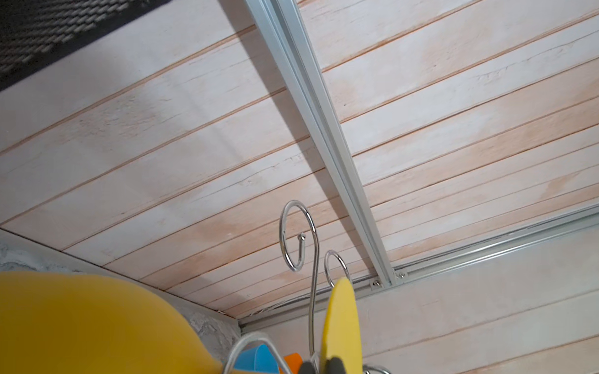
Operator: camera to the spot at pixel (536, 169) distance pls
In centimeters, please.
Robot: Roughly 54.7 centimeters
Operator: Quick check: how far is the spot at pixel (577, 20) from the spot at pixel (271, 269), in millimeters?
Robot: Roughly 580 millimeters
